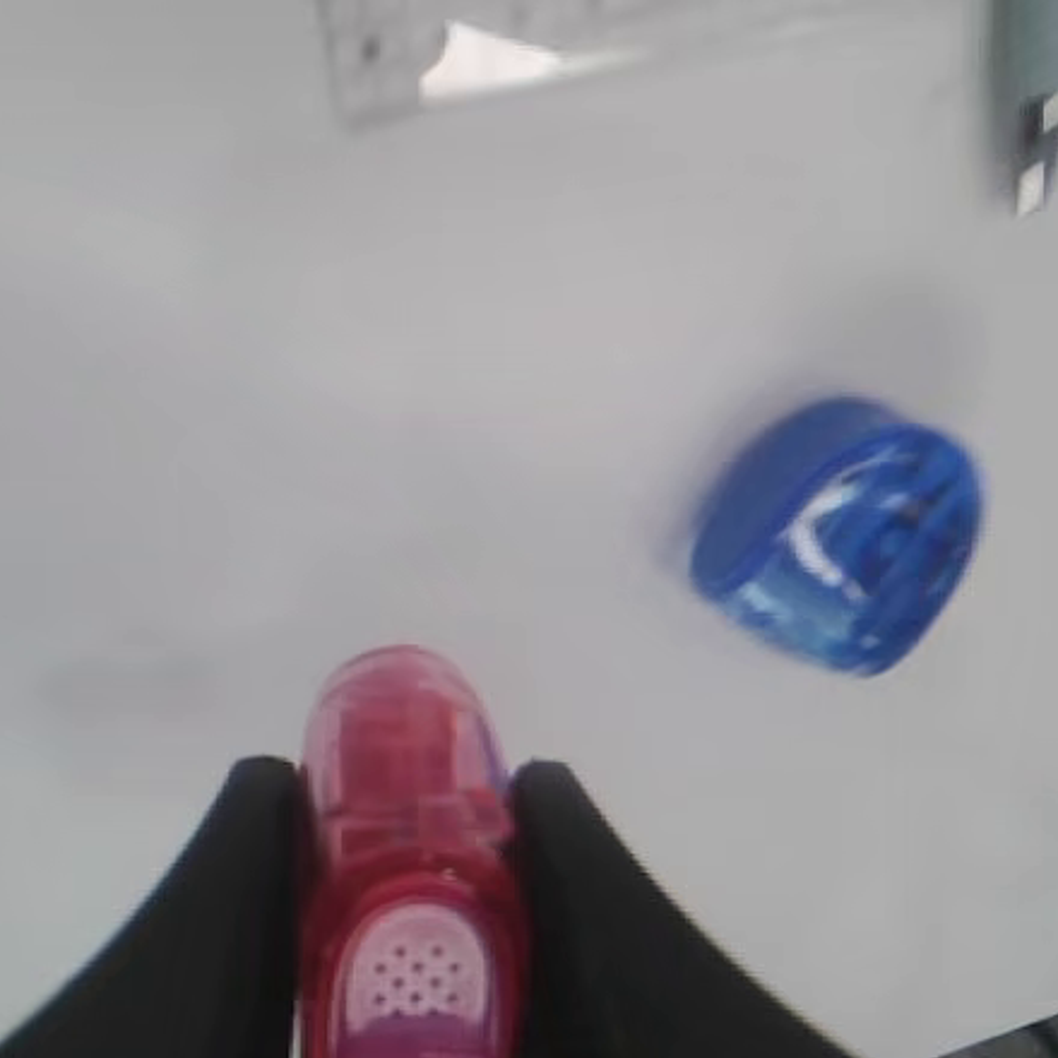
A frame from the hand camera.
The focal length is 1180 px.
Operator: In the real world, how wide is the blue pencil sharpener @ (837,535)?
Robot: 1.5 inches
Operator: Of the blue pencil sharpener @ (837,535) and the red pencil sharpener @ (414,936), which lies nearer to the camera?
Robot: The red pencil sharpener
